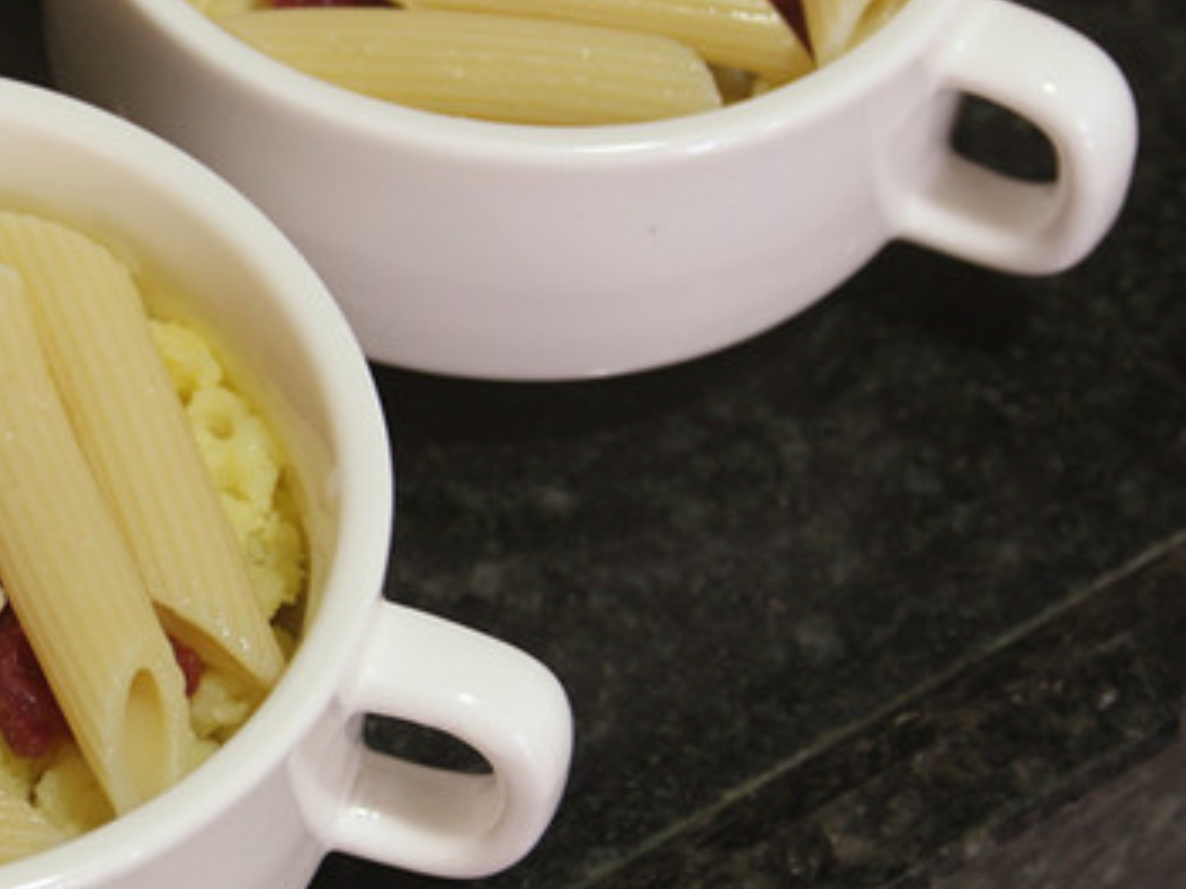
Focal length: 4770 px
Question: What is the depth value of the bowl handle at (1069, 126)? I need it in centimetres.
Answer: 48.5

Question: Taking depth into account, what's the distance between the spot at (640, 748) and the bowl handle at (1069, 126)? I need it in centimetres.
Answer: 7.7

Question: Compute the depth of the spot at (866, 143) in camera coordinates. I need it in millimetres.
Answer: 485

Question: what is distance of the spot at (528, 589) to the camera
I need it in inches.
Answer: 19.8

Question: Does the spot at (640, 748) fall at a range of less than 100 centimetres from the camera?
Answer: yes

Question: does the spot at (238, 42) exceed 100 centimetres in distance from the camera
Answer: no

